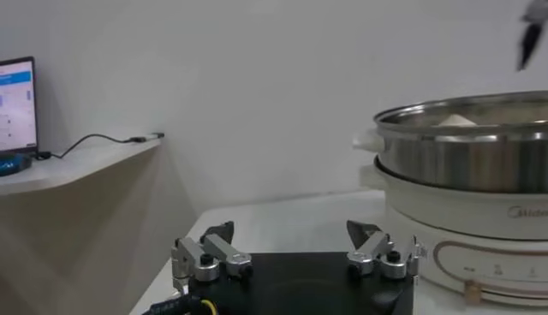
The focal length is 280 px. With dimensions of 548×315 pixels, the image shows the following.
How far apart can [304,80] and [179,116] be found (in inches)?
12.95

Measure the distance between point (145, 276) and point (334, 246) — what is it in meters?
0.636

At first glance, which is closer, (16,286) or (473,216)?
(473,216)

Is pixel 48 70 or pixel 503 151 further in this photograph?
pixel 48 70

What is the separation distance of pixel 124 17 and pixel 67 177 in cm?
44.5

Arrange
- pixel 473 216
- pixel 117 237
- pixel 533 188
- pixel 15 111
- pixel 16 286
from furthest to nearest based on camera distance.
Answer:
pixel 16 286 → pixel 117 237 → pixel 15 111 → pixel 473 216 → pixel 533 188

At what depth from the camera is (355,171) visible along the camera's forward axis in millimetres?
719

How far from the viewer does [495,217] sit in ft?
0.981

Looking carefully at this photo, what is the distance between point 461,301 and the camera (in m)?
0.343

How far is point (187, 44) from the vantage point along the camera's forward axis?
677 mm

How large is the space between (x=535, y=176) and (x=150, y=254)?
87.7cm

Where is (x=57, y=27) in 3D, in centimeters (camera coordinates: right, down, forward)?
(-54.5, -32.9, 69.3)

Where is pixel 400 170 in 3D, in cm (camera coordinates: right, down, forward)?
(16.4, 1.4, 37.3)

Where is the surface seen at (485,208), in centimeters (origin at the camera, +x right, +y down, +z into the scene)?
(22.6, 5.2, 30.1)

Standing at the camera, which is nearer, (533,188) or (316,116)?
(533,188)

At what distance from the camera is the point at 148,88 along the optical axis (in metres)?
0.709

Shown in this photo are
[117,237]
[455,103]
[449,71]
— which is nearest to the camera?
[455,103]

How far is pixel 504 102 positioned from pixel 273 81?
457mm

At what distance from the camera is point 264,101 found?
0.695 metres

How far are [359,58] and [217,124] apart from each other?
14.86 inches

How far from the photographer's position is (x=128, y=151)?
602 mm

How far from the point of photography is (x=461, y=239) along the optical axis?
324mm

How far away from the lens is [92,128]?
29.43 inches
